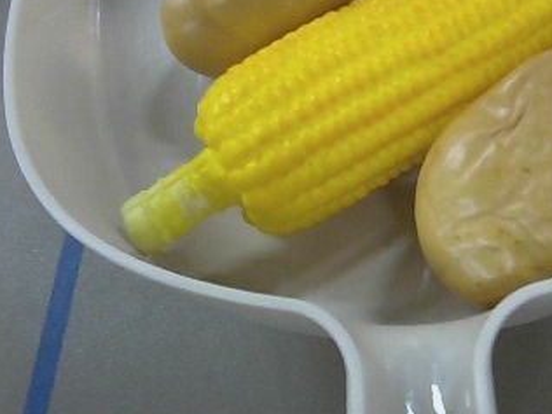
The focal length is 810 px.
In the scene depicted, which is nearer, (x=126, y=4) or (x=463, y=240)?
(x=463, y=240)

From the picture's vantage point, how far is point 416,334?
0.554 feet

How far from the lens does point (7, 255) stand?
1.205 ft

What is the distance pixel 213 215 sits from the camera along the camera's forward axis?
0.793 feet

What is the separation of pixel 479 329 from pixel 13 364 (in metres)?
0.231

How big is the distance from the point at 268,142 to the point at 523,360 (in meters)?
0.138

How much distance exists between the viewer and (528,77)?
0.199 meters

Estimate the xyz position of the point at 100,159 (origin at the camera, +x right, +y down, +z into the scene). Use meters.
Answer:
(-0.051, -0.014, 0.251)

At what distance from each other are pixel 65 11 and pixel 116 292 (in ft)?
0.404

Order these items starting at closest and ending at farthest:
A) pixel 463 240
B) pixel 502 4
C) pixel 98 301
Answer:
pixel 463 240, pixel 502 4, pixel 98 301

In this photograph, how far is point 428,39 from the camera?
20.5 cm

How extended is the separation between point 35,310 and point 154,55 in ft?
0.451

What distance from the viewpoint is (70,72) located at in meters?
0.260

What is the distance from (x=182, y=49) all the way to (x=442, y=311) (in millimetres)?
108

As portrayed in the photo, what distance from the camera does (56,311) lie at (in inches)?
13.66

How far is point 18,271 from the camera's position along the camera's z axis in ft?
1.187

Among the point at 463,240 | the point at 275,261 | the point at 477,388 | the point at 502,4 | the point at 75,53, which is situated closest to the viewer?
the point at 477,388

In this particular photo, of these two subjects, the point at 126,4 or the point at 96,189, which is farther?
the point at 126,4

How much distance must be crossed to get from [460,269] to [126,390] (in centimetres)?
17.6

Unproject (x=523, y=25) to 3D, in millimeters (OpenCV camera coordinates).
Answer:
(64, -48, 210)

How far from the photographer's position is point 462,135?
0.193 metres

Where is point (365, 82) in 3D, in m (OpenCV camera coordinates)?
(0.023, -0.031, 0.208)

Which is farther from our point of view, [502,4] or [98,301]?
[98,301]
